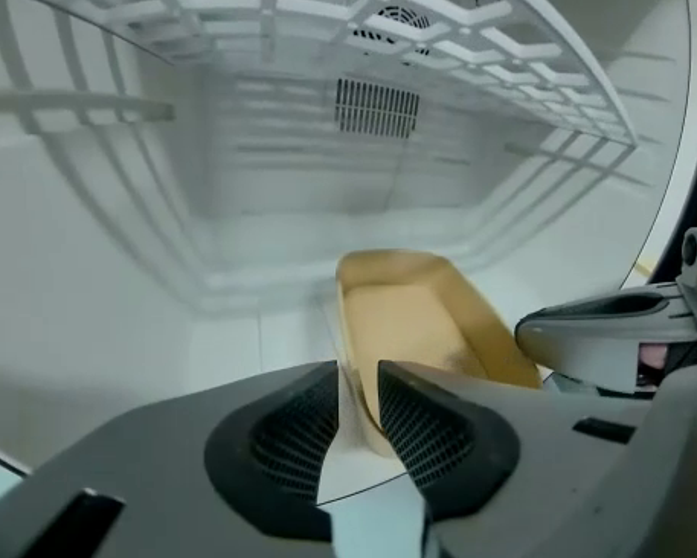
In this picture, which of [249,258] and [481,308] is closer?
[481,308]

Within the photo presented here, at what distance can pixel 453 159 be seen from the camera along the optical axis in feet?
0.780

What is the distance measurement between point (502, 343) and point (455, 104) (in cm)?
24.2

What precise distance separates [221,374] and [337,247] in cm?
17.0

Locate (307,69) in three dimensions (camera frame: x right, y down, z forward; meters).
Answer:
(-0.036, -0.168, 0.140)

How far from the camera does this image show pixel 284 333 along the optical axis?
0.636 feet

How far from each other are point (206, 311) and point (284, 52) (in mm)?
226

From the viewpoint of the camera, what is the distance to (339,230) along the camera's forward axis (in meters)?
0.250

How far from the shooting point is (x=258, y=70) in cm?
13.1

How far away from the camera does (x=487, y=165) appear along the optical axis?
9.99 inches

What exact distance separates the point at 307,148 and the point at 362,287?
14.1 cm

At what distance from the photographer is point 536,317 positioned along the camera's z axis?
0.135 metres

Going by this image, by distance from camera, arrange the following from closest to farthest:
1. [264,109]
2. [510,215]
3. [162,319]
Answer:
[162,319]
[264,109]
[510,215]

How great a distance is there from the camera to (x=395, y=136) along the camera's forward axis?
8.01 inches

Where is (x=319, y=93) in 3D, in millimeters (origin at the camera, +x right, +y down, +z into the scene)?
(-27, -158, 159)

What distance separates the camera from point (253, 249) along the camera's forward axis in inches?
9.03

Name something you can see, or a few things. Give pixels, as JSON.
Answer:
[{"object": "white wire shelf", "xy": [316, 23]}, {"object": "tan container", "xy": [409, 328]}]

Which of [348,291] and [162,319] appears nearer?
[162,319]
